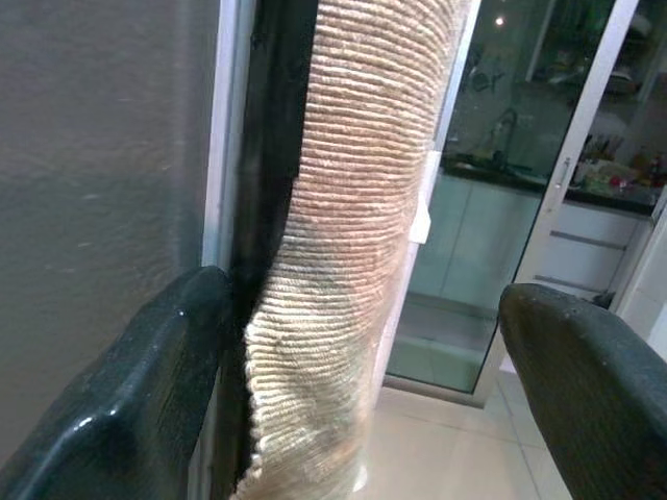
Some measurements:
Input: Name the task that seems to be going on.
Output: Possibly reaching for the ribbed beige column
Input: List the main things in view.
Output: Gripper fingers, ribbed beige column, glass sliding door, kitchen counter, tiled floor
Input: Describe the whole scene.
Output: Two dark gripper fingers frame a beige, cord-like ribbed column that stands beside a dark grey surface. Behind it, a metal-framed glass sliding door leads to a kitchen with pale cabinets and a cluttered dark countertop. The floor is covered in light, shiny tiles.
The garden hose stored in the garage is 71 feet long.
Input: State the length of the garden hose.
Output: 71 feet
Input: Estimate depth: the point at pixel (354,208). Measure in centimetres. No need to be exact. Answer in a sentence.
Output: The distance between the lens and the point at pixel (354,208) is 9 centimetres.
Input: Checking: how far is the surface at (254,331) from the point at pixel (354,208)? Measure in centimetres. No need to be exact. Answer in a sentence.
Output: From the surface at (254,331) to the point at pixel (354,208) it is 3 centimetres.
